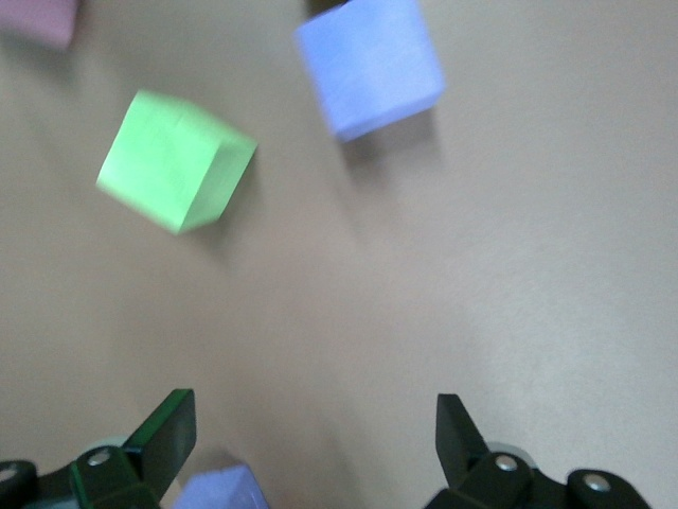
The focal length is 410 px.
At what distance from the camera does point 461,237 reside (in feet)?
0.93

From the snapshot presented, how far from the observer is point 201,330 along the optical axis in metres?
0.33

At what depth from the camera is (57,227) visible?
33.1 cm

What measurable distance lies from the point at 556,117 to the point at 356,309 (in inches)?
7.27

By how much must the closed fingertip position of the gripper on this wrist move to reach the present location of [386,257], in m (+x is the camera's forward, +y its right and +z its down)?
(0.130, 0.042, -0.064)

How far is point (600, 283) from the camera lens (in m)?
0.28

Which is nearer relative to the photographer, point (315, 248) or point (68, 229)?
point (315, 248)

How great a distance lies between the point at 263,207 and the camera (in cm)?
30.1

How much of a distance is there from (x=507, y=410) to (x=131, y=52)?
379 mm

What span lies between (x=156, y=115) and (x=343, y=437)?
27.1 centimetres

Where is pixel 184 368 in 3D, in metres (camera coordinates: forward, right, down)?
(0.342, -0.132, 0.092)

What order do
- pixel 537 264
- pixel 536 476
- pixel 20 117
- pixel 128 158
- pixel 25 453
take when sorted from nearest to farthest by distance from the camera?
pixel 536 476 → pixel 128 158 → pixel 537 264 → pixel 20 117 → pixel 25 453

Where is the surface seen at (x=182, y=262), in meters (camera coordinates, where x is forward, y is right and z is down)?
(0.321, -0.125, 0.003)

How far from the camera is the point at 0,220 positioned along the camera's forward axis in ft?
1.11

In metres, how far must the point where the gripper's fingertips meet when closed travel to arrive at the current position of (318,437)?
0.19

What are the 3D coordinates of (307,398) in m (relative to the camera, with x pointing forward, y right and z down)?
(0.330, -0.028, 0.112)

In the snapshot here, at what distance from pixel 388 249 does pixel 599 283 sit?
144 millimetres

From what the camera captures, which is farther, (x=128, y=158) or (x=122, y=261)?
(x=122, y=261)

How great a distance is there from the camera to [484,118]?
264mm

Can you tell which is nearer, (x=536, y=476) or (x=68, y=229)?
(x=536, y=476)

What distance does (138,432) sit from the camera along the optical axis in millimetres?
119

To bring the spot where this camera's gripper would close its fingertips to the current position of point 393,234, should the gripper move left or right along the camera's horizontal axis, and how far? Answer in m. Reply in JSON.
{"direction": "right", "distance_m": 0.046}

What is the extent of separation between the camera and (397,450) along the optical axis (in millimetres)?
327

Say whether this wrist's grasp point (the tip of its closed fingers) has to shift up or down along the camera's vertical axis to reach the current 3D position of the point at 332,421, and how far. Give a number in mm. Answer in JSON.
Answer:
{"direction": "down", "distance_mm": 69}

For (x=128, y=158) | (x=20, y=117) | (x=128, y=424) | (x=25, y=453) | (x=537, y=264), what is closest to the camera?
(x=128, y=158)

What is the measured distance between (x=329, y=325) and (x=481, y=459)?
209 millimetres

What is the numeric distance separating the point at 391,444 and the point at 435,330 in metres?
0.10
